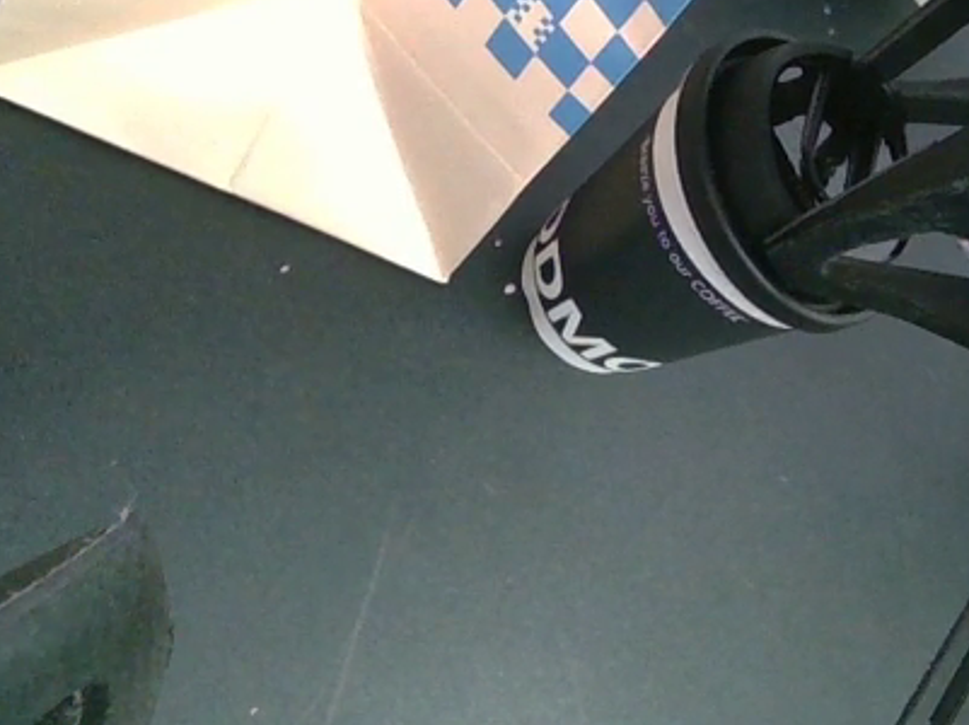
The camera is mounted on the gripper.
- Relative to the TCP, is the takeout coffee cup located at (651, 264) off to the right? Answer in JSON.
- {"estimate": true}
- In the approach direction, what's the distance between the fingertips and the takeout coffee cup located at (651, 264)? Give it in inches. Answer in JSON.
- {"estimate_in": 6.8}
